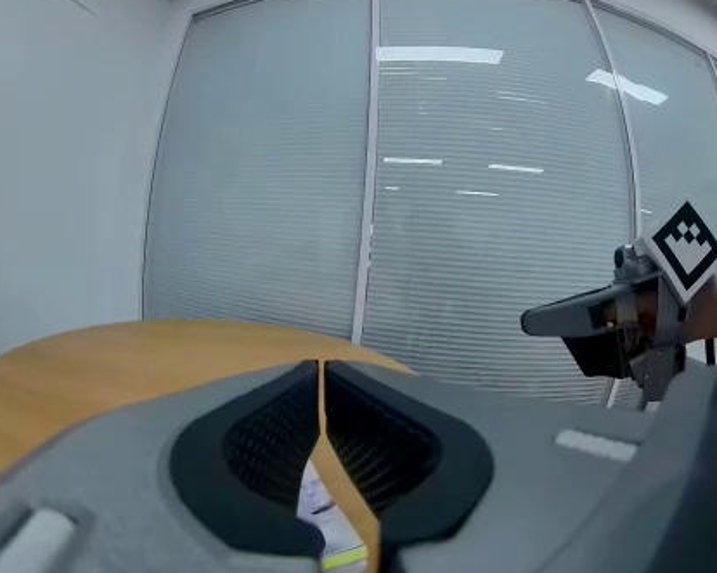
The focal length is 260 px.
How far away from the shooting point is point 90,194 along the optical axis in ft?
2.67

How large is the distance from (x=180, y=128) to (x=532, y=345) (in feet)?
5.95

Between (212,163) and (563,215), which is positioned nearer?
(563,215)

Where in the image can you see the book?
[321,504]

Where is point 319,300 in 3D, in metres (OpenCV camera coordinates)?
(-0.144, 0.054, 0.977)

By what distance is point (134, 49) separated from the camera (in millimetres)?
756

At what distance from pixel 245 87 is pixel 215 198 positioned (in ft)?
1.79

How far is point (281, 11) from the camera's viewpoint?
0.82 metres

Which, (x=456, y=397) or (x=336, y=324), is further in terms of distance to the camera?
(x=336, y=324)

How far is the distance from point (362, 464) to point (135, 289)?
1513 millimetres

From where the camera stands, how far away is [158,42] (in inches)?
34.64

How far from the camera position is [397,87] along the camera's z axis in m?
0.83

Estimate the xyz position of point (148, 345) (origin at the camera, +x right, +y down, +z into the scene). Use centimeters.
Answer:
(-54.8, 18.1, 57.2)

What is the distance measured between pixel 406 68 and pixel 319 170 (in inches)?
21.87

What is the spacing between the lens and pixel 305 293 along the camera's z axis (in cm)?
97.9

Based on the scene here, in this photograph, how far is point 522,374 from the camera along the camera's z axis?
923mm

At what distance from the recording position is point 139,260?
1055 mm
